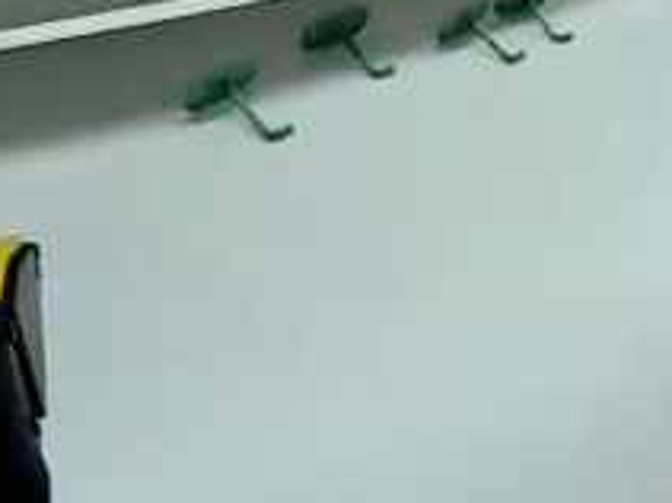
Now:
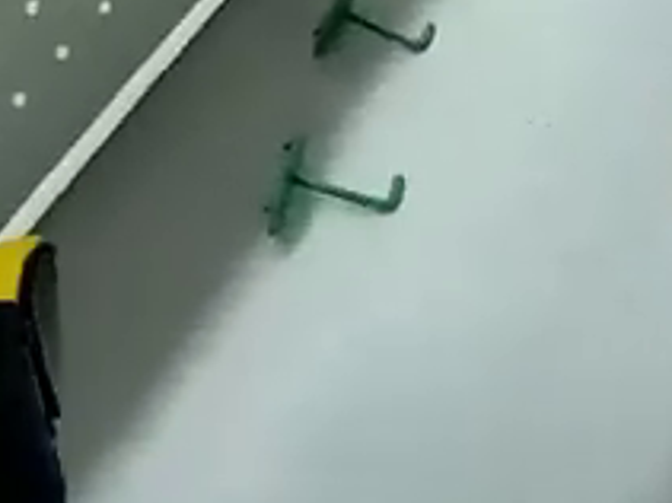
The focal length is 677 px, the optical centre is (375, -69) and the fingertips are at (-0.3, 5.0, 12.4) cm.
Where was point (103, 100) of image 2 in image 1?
[133, 2]
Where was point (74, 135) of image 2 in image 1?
[100, 10]
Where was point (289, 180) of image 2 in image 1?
[222, 87]
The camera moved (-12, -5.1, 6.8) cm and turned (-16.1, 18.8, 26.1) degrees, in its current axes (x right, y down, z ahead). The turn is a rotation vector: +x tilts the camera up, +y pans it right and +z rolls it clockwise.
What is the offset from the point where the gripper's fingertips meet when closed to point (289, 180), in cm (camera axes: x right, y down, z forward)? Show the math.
In image 1: (222, 87)
Lens distortion: large, but it has little effect on this depth
With the camera's turn undone = (222, 87) rotated by (16.1, -18.8, -26.1) degrees = (32, 14)
Disparity in x = 32 − 289 = -257 px
Pixels from centre = 32 − 375 = -343 px
Depth = (focal length × move right − pixels from centre × move ahead) ÷ disparity = (677 × (-12) − (-343) × 6.8) ÷ (-257) = (-8124 − (-2332.4)) ÷ (-257) = -5791.6 ÷ (-257) = 22.5 cm
Right of the camera ≈ -3.1 cm
Down from the camera ≈ 8.7 cm
From the fingertips = (right, down, depth) − fingertips = (-3.1, 8.7, 22.5) − (-0.3, 5.0, 12.4) = (-2.8, 3.7, 10.1) cm
Would closing now pinch that exact spot? no
